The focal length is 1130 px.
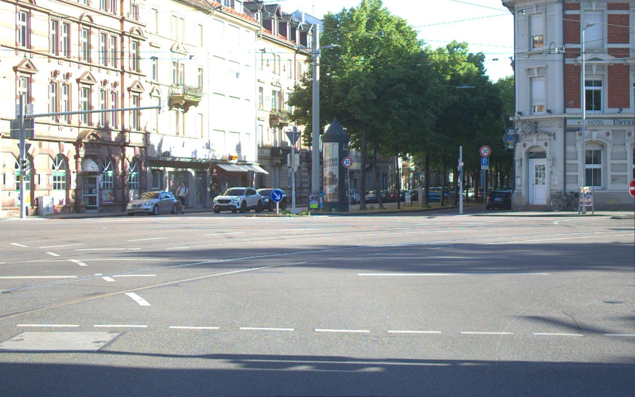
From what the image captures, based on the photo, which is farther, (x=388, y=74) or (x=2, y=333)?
(x=388, y=74)

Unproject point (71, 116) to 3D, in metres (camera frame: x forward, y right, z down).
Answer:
(65.82, -14.16, -4.47)

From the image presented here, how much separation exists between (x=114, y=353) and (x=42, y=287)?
5903 millimetres

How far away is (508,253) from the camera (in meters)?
21.6

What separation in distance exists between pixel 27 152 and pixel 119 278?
4685 cm

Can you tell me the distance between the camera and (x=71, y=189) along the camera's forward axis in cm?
6631

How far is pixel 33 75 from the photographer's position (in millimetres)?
61931

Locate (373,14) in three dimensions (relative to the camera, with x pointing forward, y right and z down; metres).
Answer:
(68.55, 3.55, -10.81)

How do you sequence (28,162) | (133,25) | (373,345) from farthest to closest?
(133,25)
(28,162)
(373,345)

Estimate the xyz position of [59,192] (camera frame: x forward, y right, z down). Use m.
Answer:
(64.29, -14.54, -0.12)

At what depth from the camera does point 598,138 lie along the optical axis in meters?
57.5

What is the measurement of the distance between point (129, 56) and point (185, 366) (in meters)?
65.9

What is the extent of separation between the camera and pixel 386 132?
74251 mm

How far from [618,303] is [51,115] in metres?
53.4

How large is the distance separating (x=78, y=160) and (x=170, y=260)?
48936mm

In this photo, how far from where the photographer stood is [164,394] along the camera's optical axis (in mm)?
7768

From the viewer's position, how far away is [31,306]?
12570mm

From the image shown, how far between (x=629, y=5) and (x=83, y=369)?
5323 centimetres

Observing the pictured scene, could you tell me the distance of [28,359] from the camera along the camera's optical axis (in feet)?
29.0

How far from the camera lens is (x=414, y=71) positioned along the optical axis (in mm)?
68257

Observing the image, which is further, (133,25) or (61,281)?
(133,25)

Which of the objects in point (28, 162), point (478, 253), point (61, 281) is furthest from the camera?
point (28, 162)

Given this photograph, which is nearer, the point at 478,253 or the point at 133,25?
the point at 478,253
